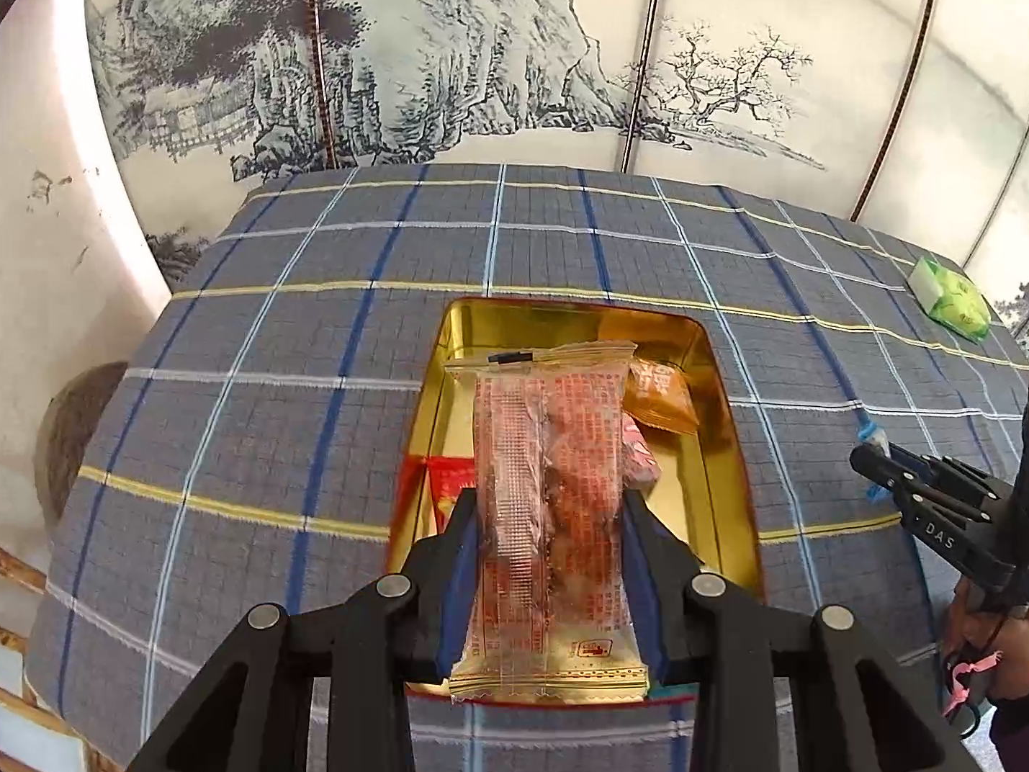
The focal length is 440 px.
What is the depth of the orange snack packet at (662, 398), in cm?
28.2
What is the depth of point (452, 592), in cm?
7.9
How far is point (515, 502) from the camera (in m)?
0.11
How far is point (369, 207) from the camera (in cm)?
46.1
